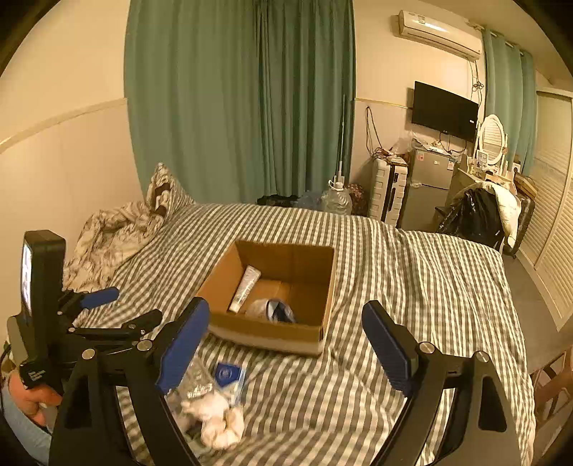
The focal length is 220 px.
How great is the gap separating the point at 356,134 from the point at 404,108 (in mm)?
521

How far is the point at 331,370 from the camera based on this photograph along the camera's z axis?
0.302m

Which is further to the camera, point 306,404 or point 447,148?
point 447,148

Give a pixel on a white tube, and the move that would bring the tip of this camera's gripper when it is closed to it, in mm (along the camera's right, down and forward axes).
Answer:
[245, 289], offset (-79, 65, 310)

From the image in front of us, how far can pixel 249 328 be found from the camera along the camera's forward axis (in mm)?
314

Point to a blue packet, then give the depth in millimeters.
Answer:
(226, 375), 304 millimeters

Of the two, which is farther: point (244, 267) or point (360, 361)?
point (244, 267)

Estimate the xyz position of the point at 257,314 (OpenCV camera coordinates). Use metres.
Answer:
(-0.044, 0.126, 0.351)

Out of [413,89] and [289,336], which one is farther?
[413,89]

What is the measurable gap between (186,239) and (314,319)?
0.444 m

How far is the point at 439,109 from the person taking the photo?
1.299 metres

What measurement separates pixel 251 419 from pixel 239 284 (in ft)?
0.902

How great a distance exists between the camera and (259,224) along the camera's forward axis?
0.690 m

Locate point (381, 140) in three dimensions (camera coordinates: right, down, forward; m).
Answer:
(0.858, -0.869, 1.657)

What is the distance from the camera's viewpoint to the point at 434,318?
1.235 feet

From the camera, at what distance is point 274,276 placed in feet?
1.569

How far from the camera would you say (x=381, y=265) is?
1.710 feet

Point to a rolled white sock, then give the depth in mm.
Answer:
(270,308), 347 mm

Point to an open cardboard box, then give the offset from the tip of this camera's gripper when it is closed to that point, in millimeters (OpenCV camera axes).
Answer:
[265,333], offset (-29, 107, 183)

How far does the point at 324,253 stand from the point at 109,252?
1.876 ft

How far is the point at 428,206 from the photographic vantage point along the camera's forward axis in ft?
4.905
